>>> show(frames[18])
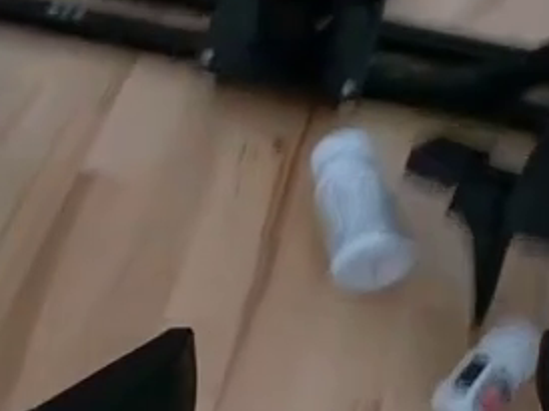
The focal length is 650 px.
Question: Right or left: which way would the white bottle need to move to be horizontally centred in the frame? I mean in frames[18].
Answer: left

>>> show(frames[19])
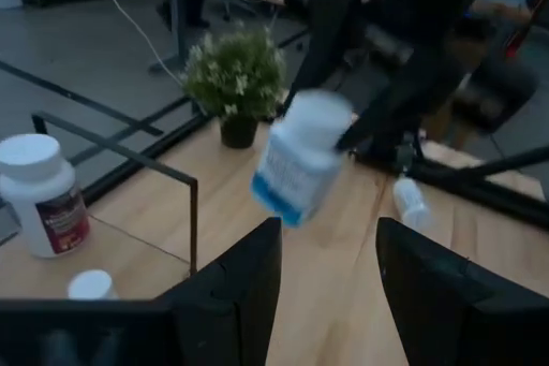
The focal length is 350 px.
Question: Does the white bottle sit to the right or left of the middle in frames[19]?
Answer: left

